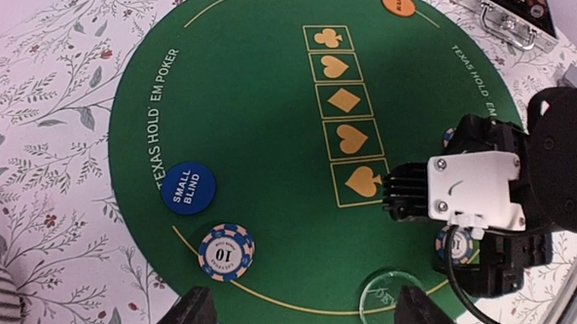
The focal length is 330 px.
Q1. Comparing closeness to the camera, which of these claims is accurate: the orange button at (399, 4) is nearer or the blue button at (189, 184) is nearer?
A1. the blue button is nearer

Q2. After mirroring the image horizontally, which of the two has the smaller x coordinate, the blue button at (189, 184) or the orange button at (399, 4)?
A2. the orange button

Q3. Which way should the orange button at (399, 4) slide to reach the nearer side edge of the photo, left or right?
A3. right

Q4. If a tool sits on the right side of the chip at (228, 247) in the camera's view and pushes it sideways, will the chip at (228, 247) move away from the gripper?
A4. yes

Q5. A robot ignoring depth compares the image sizes of the orange button at (399, 4) and the chip at (228, 247). Would it underestimate or overestimate the true size of the chip at (228, 247) relative to the orange button at (399, 4)?
A5. overestimate

Q6. If one arm comes in from the left edge of the photo and another from the right, which arm is farther from the blue button at (189, 184), right or left?
A6. right

